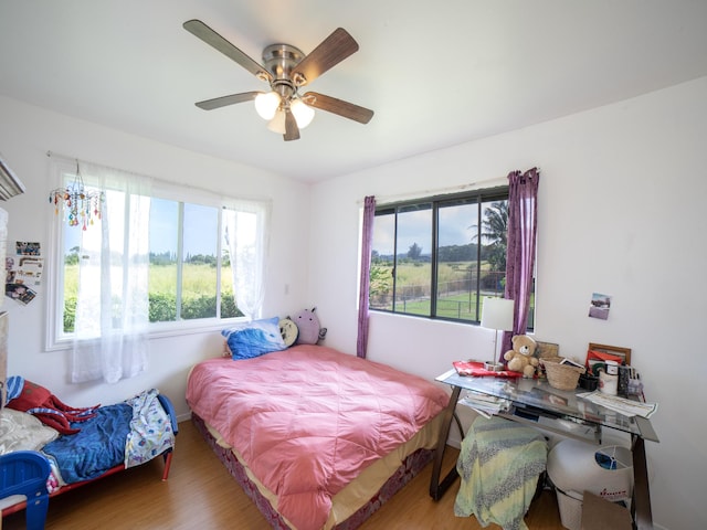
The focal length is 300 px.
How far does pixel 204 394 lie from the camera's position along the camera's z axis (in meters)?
2.39

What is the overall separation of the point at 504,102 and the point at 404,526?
269 centimetres

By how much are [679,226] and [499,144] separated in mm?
1234

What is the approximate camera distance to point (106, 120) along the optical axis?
7.69 feet

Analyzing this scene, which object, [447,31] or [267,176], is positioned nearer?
[447,31]

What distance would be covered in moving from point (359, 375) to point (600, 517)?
164 centimetres

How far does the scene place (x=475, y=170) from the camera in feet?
8.26

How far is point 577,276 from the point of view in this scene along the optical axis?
6.71 ft

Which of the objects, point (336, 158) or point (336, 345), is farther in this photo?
point (336, 345)

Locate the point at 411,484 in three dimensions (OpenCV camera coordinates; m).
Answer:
(0.40, 1.52, 2.05)

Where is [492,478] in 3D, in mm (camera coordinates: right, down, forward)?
(841, 1297, 1799)

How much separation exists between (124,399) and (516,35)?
3.73 meters

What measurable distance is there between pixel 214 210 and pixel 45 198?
1.25 metres

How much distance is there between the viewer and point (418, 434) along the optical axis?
206 centimetres

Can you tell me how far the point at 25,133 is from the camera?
2127 mm

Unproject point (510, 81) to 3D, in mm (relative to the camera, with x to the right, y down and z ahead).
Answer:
(928, -1084, 1747)

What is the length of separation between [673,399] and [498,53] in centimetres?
217

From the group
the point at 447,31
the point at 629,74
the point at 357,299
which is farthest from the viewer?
the point at 357,299

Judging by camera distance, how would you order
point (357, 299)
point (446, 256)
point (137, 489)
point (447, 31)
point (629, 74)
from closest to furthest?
point (447, 31), point (629, 74), point (137, 489), point (446, 256), point (357, 299)

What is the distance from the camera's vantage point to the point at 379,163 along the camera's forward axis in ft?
10.4

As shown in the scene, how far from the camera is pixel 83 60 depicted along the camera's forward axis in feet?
5.43

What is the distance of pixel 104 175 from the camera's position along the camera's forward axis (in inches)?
95.0
